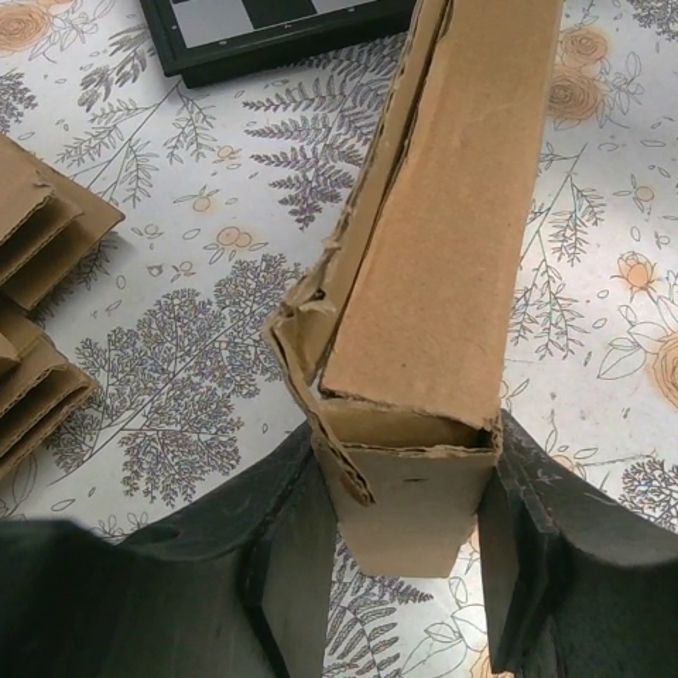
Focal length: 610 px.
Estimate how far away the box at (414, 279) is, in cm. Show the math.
True size ≈ 3.6 cm
Edges: (315, 266), (511, 293)
Apparent size = √((511 − 315)² + (293 − 266)²) = 198 px
Depth = focal length × true size / apparent size = 610 × 3.6 / 198 = 11.1 cm
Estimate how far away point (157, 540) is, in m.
0.071
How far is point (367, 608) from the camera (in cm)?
22.2
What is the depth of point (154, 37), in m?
0.313
